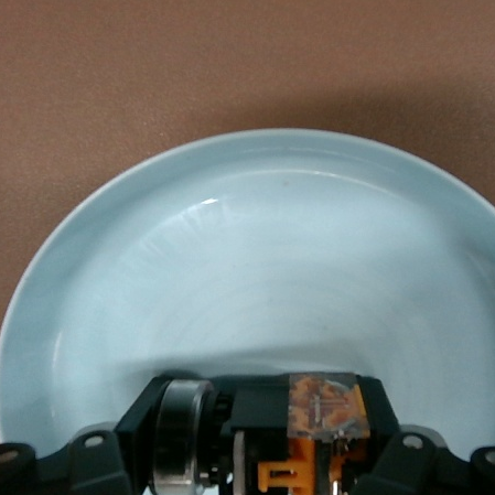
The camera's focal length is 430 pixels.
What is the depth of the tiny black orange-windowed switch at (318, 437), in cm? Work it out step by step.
Actual span ≈ 2.3 cm
Edges: (288, 426), (366, 455)
Apparent span = √((366 - 288)² + (455 - 426)²) = 83 px
Depth = focal length × actual span / apparent span = 430 × 2.3 / 83 = 11.9 cm
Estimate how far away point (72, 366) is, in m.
0.144
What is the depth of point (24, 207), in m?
0.142
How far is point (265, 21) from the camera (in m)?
0.129
